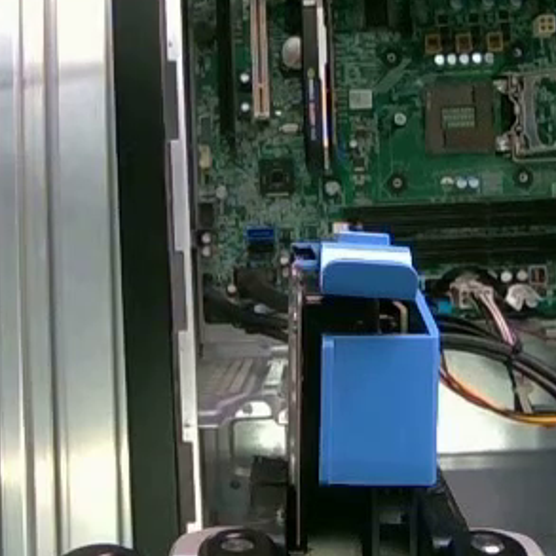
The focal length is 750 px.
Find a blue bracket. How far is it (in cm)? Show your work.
Position in the image: (376, 374)
Edge pixels: (322, 361), (438, 359)
Size in the image = sqrt((438 - 322)^2 + (361 - 359)^2) = 116 px
Real size ≈ 1.9 cm
Distance from the camera = focal length * real size / size in the image = 750 * 1.9 / 116 = 12.3 cm
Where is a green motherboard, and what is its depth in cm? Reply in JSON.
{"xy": [420, 93], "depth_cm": 44.7}
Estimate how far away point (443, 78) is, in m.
0.446
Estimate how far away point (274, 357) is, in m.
0.442
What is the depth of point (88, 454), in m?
0.464
